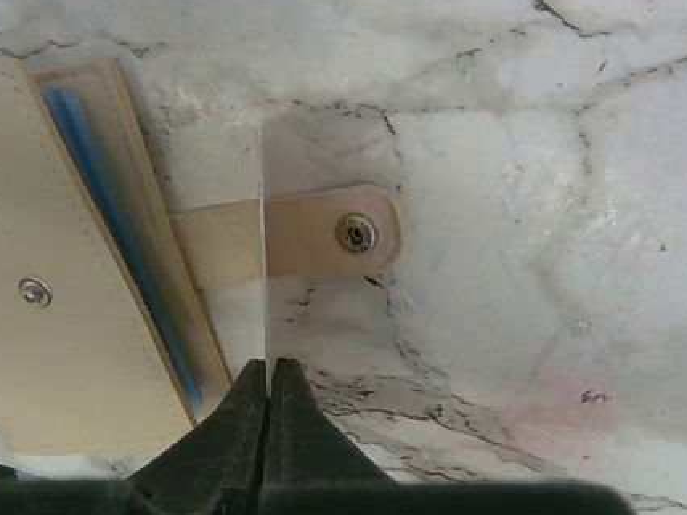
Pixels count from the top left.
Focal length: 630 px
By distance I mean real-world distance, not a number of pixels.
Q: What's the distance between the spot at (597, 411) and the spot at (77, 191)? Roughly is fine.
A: 14cm
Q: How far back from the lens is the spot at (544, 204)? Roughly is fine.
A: 15cm
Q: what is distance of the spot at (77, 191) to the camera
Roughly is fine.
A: 14cm
